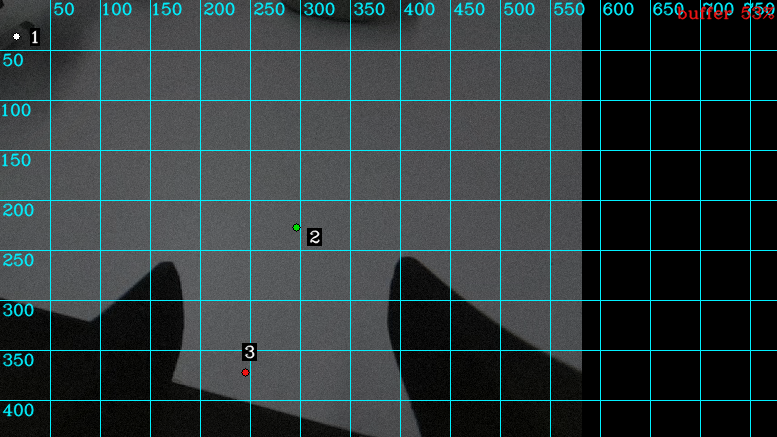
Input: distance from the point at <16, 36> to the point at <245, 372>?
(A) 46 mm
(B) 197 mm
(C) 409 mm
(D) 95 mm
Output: C
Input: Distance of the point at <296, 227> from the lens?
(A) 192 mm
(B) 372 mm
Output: B
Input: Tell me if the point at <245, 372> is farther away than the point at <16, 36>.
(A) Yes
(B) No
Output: B
